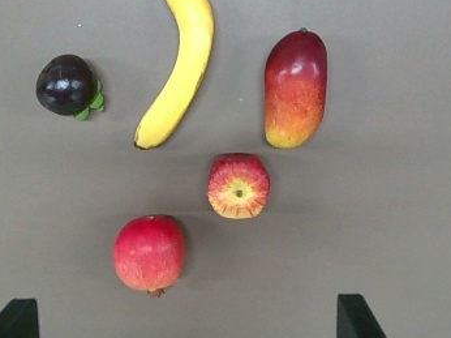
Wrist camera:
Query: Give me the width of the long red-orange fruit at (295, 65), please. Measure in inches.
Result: 2.4 in
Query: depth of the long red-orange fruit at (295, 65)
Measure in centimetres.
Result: 48.7 cm
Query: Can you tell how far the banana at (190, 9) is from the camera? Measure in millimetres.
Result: 505 mm
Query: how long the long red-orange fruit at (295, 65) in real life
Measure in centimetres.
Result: 11.5 cm
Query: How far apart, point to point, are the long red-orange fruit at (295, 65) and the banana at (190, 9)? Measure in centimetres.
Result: 11.8 cm
